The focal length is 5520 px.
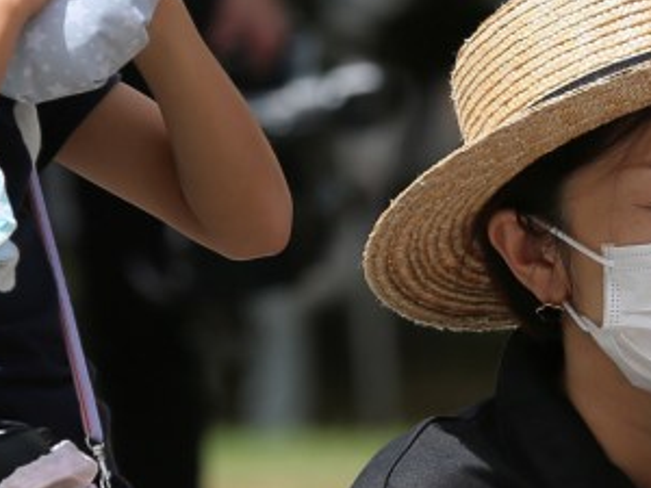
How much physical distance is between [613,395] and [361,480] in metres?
0.27

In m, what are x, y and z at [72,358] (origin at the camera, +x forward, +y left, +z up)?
(5.39, 0.25, -0.11)

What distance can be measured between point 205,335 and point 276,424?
12806mm

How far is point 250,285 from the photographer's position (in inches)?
406

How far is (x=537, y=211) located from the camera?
18.6 ft

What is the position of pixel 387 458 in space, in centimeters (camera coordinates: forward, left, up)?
(558, -6, -22)

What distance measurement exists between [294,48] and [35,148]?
17.5 ft

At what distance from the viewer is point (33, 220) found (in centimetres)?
538

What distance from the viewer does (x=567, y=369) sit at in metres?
5.72

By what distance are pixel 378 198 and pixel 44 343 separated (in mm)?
13384

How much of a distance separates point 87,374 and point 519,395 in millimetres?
463

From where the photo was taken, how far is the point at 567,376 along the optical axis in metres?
5.71

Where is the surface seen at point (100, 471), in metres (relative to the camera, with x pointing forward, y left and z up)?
(5.27, 0.21, -0.22)

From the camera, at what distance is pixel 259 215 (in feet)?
18.7

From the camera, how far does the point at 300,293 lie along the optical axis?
37.3 feet

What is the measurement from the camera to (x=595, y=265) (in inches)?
218

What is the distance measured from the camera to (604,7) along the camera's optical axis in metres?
5.58
